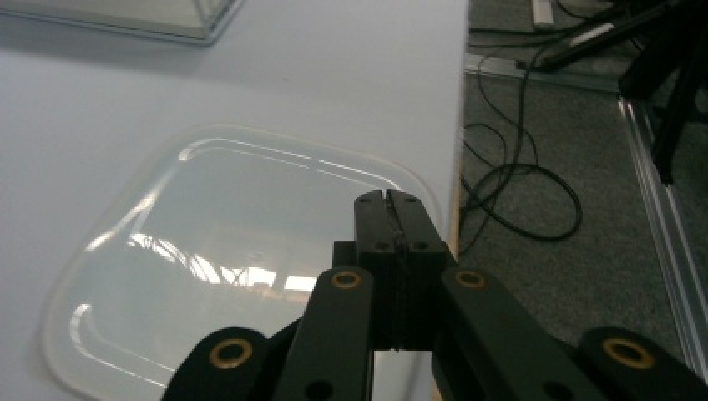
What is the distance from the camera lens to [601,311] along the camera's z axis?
2.528 ft

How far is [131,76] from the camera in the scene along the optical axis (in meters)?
0.275

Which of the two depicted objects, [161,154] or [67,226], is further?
[161,154]

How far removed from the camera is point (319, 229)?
0.209 m

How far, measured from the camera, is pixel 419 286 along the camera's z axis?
3.11 inches

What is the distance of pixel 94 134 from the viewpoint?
9.65 inches

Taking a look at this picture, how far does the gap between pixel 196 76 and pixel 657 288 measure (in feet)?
3.260

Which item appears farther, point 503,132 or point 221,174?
point 503,132

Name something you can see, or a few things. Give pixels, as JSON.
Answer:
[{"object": "glossy clear square", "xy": [209, 258]}]

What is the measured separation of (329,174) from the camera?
229 millimetres

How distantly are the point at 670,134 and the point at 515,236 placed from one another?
47.4cm

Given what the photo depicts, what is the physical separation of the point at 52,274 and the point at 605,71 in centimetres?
144.3

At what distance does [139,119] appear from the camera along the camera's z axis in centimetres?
25.2

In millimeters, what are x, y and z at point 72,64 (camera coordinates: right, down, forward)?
(-219, -106, 280)

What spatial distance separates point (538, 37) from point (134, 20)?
4.392ft

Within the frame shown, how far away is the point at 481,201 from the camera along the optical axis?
0.908 m

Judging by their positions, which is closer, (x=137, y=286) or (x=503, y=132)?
(x=137, y=286)

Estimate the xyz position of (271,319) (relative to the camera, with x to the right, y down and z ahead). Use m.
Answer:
(-0.041, 0.060, 0.183)
